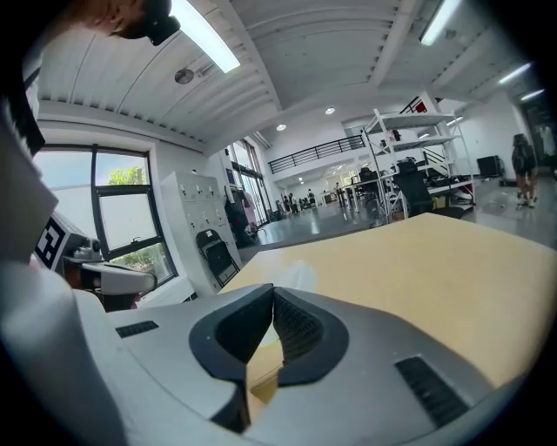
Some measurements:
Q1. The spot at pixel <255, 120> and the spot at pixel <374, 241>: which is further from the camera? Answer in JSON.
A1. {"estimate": "spot at pixel <255, 120>"}

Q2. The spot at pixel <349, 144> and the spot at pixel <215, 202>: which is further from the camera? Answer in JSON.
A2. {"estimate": "spot at pixel <349, 144>"}

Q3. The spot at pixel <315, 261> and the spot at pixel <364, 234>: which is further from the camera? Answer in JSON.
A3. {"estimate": "spot at pixel <364, 234>"}

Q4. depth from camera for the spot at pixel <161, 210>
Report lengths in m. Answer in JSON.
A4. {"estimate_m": 1.60}

